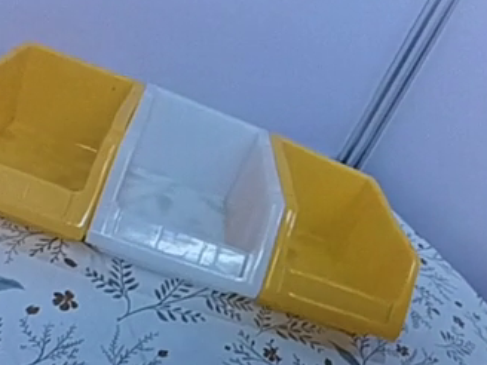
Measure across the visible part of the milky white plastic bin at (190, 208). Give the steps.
Real size: about 11.7 cm
Opposite edges: (114, 163), (278, 225)
Size in the image = sqrt((278 - 114)^2 + (225 - 163)^2) = 175 px
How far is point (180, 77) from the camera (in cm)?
54.6
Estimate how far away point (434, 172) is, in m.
0.706
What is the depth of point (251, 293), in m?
0.339
